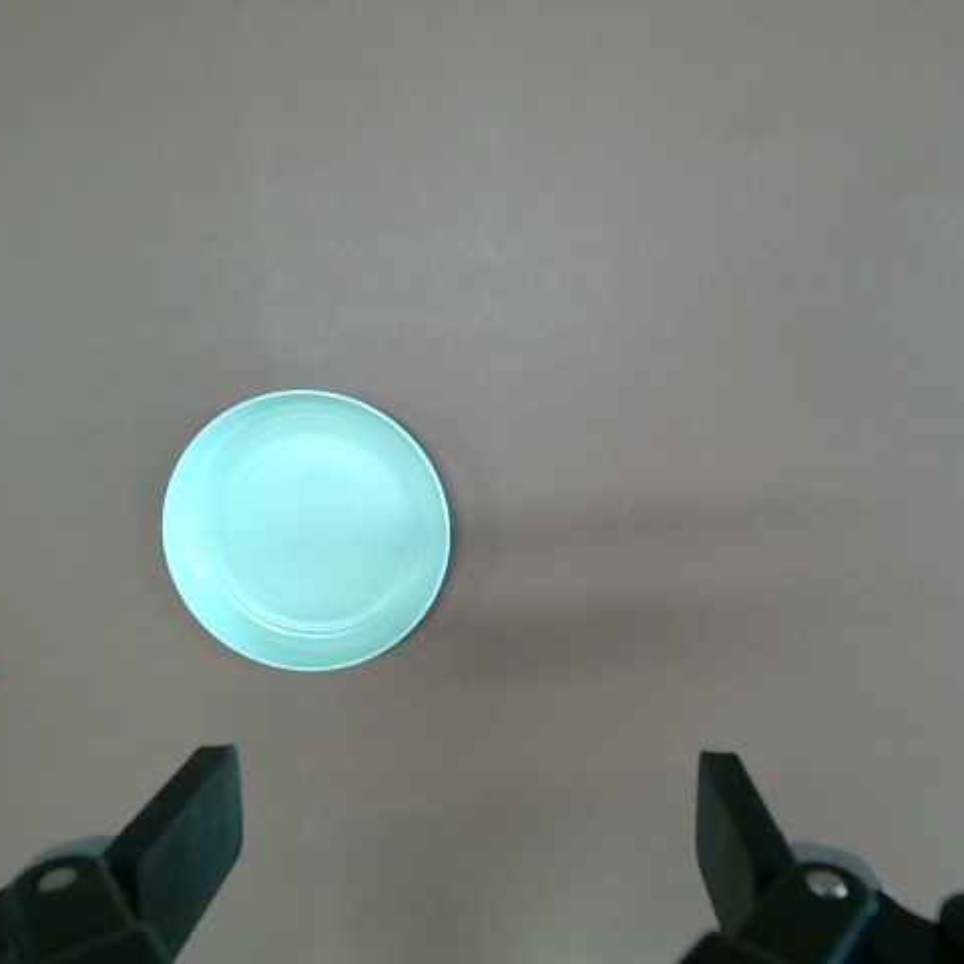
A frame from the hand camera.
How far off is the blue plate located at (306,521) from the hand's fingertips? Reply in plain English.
My estimate: 421 millimeters.

